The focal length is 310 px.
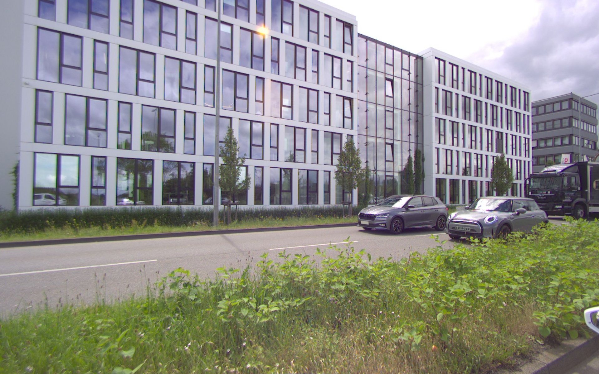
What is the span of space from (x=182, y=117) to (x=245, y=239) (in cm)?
1575

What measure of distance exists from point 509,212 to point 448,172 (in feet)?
101

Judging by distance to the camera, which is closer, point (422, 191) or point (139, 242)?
point (139, 242)

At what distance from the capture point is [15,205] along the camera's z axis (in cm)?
1757

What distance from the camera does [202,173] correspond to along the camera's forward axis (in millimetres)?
22459

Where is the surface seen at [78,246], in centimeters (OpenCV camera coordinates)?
(-567, 141, 781)

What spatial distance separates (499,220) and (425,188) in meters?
29.0

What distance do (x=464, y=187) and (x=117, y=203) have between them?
126ft

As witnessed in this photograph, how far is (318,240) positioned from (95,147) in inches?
670

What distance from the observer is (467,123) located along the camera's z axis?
4091cm

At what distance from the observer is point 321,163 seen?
28005mm

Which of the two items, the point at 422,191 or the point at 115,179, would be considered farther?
the point at 422,191

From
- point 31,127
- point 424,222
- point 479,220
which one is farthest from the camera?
point 31,127

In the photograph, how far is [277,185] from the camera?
25909 mm

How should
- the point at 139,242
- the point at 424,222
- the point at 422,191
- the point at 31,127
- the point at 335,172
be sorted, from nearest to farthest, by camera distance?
the point at 139,242 → the point at 424,222 → the point at 31,127 → the point at 335,172 → the point at 422,191

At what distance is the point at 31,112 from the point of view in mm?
17526

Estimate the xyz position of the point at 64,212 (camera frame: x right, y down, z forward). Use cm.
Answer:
(-1343, 128, 1740)

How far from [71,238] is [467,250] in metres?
10.3

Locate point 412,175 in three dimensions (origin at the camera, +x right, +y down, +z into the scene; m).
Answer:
(13.19, -1.53, 36.47)

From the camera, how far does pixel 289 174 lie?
1044 inches

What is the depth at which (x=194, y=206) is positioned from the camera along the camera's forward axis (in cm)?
2148

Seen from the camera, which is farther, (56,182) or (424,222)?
(56,182)

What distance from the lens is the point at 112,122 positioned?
1956 cm
